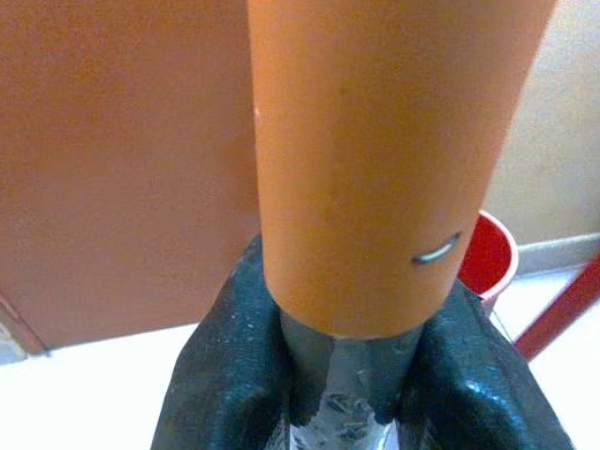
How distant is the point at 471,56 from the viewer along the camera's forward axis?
0.046m

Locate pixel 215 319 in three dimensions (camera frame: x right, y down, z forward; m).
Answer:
(-0.012, 0.014, 0.066)

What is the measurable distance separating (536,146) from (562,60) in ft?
0.516

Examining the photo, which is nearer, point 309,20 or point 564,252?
point 309,20

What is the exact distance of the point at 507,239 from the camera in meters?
0.772

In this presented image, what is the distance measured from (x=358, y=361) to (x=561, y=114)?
0.917 m

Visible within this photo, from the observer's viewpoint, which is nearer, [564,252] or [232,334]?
[232,334]

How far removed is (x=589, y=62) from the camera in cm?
77.8

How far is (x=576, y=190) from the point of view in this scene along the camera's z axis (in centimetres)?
93.6

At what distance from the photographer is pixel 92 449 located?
0.848 metres

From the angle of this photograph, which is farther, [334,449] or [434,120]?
[334,449]

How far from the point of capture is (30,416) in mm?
908

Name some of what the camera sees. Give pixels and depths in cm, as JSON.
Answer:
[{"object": "orange grip", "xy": [382, 127], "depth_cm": 5.0}]

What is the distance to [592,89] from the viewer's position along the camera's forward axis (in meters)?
0.807

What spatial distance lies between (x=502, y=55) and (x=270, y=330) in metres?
0.044

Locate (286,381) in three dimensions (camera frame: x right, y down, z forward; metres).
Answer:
(-0.002, 0.022, 0.064)

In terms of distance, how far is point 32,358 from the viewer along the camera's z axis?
1006 millimetres

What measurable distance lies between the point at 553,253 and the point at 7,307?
1.150 metres
